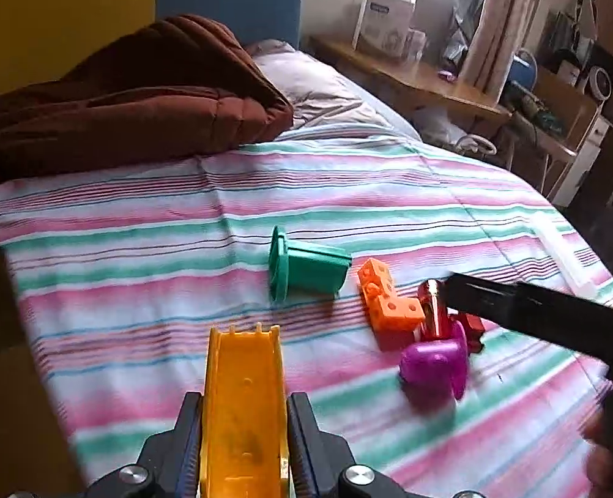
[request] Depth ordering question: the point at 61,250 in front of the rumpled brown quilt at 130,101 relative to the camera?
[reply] Yes.
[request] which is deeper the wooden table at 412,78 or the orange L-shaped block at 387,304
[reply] The wooden table is deeper.
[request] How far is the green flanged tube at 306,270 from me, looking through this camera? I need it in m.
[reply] I'd estimate 0.281 metres.
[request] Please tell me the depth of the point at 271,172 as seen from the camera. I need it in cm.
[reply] Approximately 40.9 centimetres.
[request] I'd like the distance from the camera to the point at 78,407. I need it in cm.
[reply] That's 17.3 centimetres.
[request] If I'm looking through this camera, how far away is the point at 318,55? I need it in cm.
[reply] It's 113.2 centimetres away.
